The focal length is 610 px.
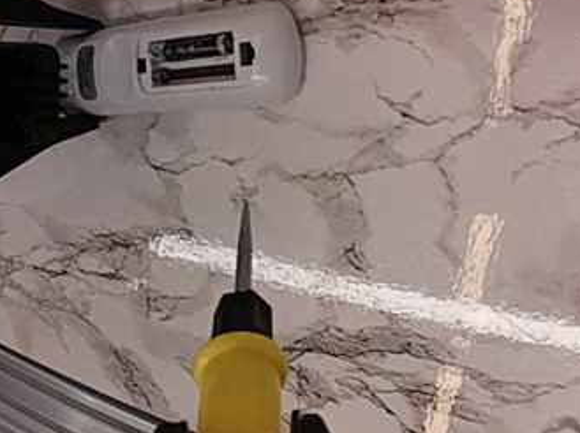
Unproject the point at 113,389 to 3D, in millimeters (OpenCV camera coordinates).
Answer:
(-106, 109, 355)

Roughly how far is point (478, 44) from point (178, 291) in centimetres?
19.4

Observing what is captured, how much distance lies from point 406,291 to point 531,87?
104 mm

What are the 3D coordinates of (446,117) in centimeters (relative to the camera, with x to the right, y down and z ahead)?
(6.6, -4.0, 24.6)

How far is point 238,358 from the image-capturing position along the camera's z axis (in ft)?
0.372

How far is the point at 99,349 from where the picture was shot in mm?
352

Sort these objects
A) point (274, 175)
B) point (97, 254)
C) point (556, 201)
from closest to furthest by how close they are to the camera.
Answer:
point (556, 201) < point (274, 175) < point (97, 254)

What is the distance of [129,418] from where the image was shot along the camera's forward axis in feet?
1.167

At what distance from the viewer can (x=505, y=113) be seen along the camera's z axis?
0.237 m

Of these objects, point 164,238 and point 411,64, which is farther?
point 164,238

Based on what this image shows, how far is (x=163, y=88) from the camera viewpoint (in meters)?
0.272

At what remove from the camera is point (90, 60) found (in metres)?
0.282

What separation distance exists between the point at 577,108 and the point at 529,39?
3.4 centimetres

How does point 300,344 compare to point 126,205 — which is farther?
point 126,205

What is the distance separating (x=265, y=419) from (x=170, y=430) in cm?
1.8

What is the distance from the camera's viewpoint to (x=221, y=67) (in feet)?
0.849

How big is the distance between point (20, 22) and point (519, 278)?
0.825ft

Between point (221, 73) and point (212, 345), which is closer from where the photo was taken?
point (212, 345)

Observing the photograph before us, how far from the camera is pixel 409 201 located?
260 mm

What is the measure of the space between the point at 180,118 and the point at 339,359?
0.465 feet

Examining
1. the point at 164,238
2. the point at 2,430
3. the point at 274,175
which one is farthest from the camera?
the point at 2,430

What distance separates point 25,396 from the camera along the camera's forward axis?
0.394 meters

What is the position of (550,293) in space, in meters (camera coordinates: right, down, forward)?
(0.112, 0.035, 0.245)
